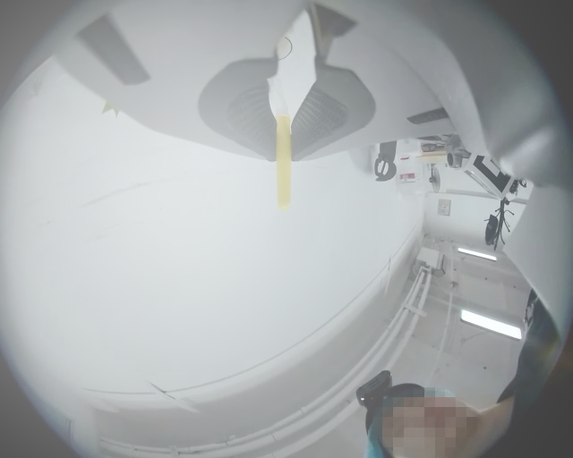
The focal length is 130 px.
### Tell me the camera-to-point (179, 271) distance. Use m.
0.399 metres

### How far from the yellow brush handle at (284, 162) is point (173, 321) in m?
0.686 metres

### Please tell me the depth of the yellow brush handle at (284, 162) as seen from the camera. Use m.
0.100 metres

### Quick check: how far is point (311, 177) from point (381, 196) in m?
0.897 metres

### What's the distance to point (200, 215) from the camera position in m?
0.413 metres

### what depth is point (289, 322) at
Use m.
0.728 metres

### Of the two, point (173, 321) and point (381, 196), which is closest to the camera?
Point (173, 321)

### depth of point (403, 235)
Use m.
1.810 metres

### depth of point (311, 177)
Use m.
0.620 metres

